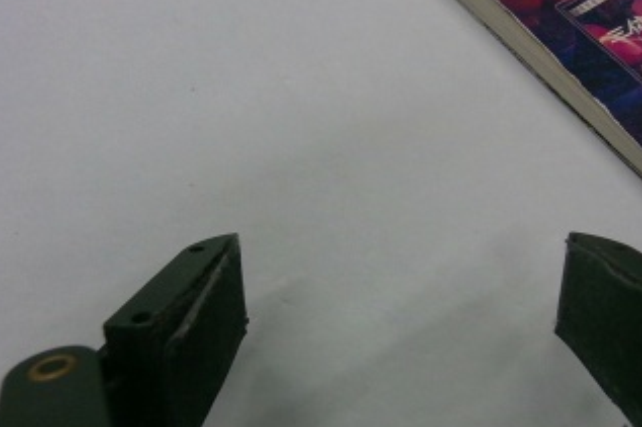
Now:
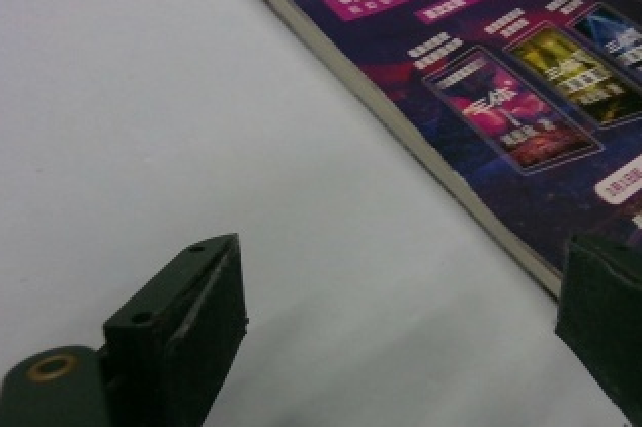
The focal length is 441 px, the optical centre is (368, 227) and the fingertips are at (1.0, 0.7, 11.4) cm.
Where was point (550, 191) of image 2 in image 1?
out of view
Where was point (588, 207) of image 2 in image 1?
out of view
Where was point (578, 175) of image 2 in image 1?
out of view
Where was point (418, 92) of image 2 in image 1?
[551, 18]
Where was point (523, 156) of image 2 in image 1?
out of view
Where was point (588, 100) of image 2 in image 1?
out of view
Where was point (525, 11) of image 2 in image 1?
out of view
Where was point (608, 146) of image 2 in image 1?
out of view
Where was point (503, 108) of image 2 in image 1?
out of view
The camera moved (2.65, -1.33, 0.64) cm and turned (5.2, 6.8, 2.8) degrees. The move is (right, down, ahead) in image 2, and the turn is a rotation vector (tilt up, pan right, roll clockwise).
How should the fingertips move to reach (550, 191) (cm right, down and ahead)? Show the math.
Same point in image 1: out of view, so can't triangulate
Depth ≈ 15.2 cm
Right of the camera = (x − centre x) × depth / focal length = (550 − 368) × 15.2 / 441 = 6.3 cm
Down from the camera = (y − centre y) × depth / focal length = (191 − 227) × 15.2 / 441 = -1.2 cm
Offset = (right, down, depth) − fingertips = (6.3, -1.2, 15.2) − (1.0, 0.7, 11.4) = (5.3, -1.9, 3.8) cm
Is that point where the fingertips would close? no
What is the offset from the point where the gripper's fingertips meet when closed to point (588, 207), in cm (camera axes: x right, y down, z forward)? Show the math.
Same point in image 1: out of view, so can't triangulate
Depth ≈ 15.0 cm
Right of the camera = (x − centre x) × depth / focal length = (588 − 368) × 15.0 / 441 = 7.5 cm
Down from the camera = (y − centre y) × depth / focal length = (207 − 227) × 15.0 / 441 = -0.7 cm
Offset = (right, down, depth) − fingertips = (7.5, -0.7, 15.0) − (1.0, 0.7, 11.4) = (6.5, -1.4, 3.6) cm
Is that point where the fingertips would close? no
